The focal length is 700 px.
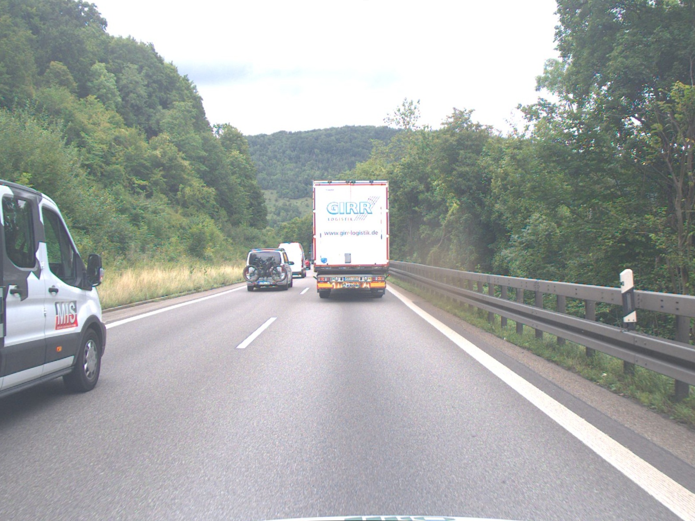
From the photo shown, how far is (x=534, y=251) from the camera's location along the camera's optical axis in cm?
2911

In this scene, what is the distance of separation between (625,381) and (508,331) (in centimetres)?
610

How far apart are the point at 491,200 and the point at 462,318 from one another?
78.4ft

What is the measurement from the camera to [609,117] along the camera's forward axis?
74.6 ft

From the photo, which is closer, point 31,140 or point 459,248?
point 31,140

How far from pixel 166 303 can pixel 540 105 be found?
2867 cm

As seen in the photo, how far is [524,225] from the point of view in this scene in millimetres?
32861

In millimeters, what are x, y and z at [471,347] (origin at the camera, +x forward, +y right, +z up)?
(11871, 2097, -1411)

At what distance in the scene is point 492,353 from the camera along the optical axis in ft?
36.6

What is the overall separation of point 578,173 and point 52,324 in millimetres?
20705

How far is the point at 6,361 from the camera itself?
19.6 ft

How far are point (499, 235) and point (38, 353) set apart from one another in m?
36.7

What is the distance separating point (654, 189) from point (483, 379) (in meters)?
17.6

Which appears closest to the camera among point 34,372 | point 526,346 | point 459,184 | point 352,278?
point 34,372

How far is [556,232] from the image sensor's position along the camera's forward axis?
104 ft

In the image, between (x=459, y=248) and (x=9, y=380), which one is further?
(x=459, y=248)

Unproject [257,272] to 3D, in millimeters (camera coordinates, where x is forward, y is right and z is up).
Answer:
(31026, -3957, -482)

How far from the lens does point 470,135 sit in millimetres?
44363

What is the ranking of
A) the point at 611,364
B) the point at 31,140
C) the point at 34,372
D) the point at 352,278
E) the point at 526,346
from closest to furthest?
the point at 34,372
the point at 611,364
the point at 526,346
the point at 352,278
the point at 31,140

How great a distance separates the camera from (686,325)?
23.3ft

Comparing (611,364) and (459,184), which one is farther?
(459,184)

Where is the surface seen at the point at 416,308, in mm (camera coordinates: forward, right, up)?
(21127, 2095, -1376)

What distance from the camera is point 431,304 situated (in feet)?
76.2
